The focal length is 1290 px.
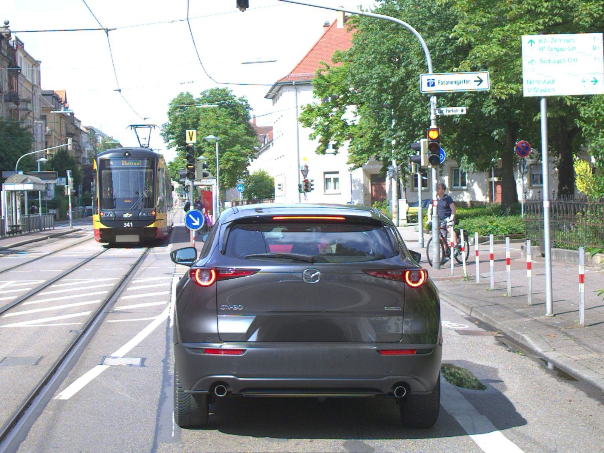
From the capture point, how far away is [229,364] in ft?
26.4

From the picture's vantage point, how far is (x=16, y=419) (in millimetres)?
9121

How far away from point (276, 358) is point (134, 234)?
3613cm

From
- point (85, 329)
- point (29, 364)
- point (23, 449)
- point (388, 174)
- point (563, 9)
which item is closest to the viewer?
point (23, 449)

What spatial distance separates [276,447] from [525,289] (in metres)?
13.3

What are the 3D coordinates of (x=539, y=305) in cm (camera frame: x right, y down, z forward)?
(326, 108, 1781)

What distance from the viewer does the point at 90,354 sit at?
1304 centimetres

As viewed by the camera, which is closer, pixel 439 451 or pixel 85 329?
pixel 439 451

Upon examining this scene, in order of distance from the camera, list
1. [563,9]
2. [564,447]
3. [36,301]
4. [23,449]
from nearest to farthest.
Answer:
[23,449]
[564,447]
[36,301]
[563,9]

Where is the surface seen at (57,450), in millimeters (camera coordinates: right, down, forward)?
(-1496, 1361, 7905)

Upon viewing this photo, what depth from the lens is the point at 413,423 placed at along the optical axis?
8518mm

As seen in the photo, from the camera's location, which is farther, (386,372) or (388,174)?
(388,174)

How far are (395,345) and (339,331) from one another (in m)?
0.37

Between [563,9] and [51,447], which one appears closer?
[51,447]

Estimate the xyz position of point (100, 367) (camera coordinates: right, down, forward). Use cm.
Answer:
(-187, 130, 1202)

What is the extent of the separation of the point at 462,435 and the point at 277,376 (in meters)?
1.47

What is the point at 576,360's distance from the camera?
43.1 ft

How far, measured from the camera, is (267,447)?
26.8 feet

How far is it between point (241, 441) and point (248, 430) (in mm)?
94

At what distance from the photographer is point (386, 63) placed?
4880cm

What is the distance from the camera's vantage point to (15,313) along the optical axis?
18260 millimetres

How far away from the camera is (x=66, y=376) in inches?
443

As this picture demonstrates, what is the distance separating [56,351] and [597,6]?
23291 millimetres
